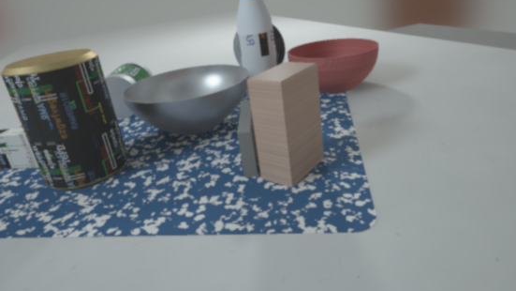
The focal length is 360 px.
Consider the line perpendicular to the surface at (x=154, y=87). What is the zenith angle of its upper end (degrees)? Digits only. 68
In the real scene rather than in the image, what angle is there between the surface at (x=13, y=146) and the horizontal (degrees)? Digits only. 90
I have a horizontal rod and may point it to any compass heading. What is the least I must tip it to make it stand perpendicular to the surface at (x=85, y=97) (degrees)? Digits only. 0
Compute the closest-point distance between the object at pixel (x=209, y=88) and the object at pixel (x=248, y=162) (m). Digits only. 0.013
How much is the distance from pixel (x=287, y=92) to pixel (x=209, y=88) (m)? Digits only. 0.226
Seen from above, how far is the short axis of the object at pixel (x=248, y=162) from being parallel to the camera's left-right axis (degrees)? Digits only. 4
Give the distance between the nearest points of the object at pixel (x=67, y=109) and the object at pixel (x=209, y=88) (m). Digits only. 0.016
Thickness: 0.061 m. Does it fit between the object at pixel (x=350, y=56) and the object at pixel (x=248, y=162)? Yes.
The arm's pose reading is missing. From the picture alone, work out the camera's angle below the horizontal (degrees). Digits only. 26
